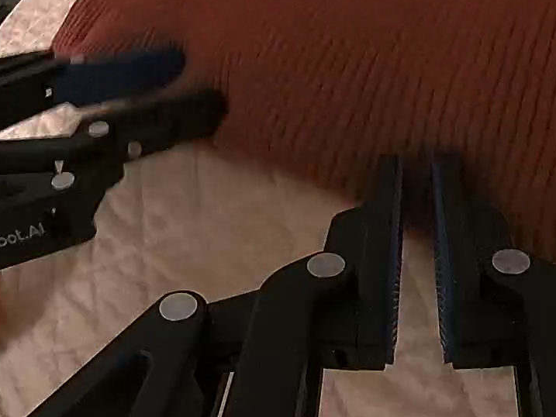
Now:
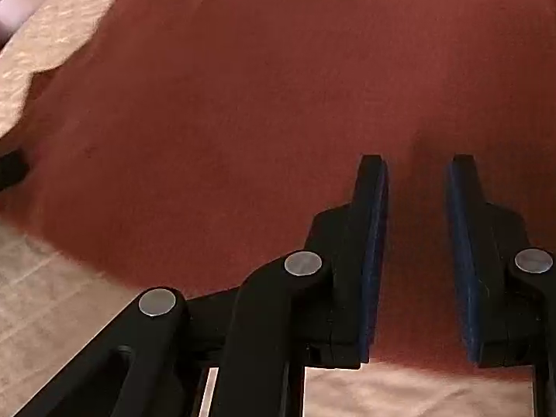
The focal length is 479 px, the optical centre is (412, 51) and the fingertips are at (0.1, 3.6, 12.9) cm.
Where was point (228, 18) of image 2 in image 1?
out of view
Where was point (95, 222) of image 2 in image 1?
[213, 85]
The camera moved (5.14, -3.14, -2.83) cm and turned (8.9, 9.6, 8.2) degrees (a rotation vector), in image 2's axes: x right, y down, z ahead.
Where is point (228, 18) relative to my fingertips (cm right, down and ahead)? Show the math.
Same point in image 1: out of view, so can't triangulate
Depth by eye ≈ 26.4 cm
Right of the camera ≈ -10.7 cm
Down from the camera ≈ -1.9 cm
Offset = (right, down, depth) - fingertips = (-10.7, -1.9, 26.4) - (0.1, 3.6, 12.9) = (-10.8, -5.5, 13.5) cm
Between the fingers? no
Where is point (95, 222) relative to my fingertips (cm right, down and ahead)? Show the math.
Same point in image 1: (213, 85)
Lens distortion: too large to triangulate
Depth by eye ≈ 18.0 cm
Right of the camera ≈ -15.1 cm
Down from the camera ≈ 8.1 cm
Offset = (right, down, depth) - fingertips = (-15.1, 8.1, 18.0) - (0.1, 3.6, 12.9) = (-15.2, 4.5, 5.1) cm
Between the fingers? no
